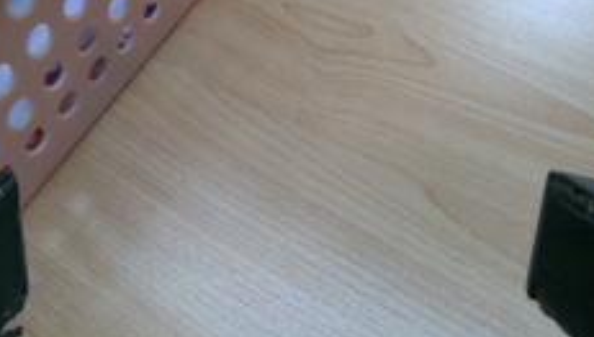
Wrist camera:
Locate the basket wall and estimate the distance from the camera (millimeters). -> (3, 63), 130 mm
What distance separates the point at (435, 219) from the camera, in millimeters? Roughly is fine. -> The estimated depth of the point at (435, 219) from the camera is 183 mm.
